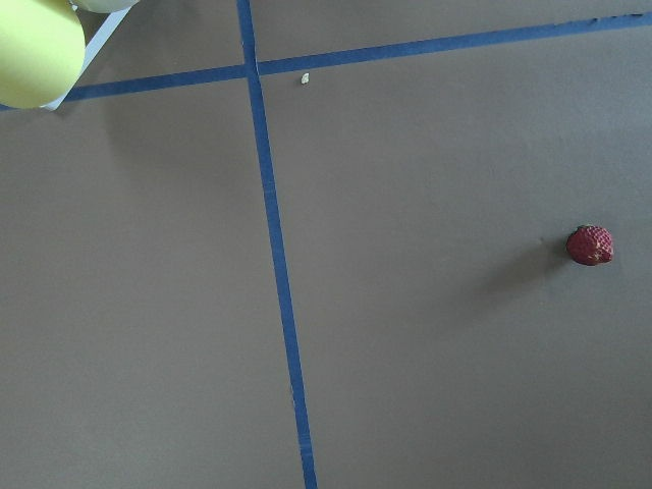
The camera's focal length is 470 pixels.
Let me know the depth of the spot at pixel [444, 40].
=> 14.1 in
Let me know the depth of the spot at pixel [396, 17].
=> 14.1 in
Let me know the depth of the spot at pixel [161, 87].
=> 14.2 in
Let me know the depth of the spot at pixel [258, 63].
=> 14.1 in
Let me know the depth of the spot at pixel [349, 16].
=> 14.0 in
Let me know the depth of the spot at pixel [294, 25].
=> 14.1 in
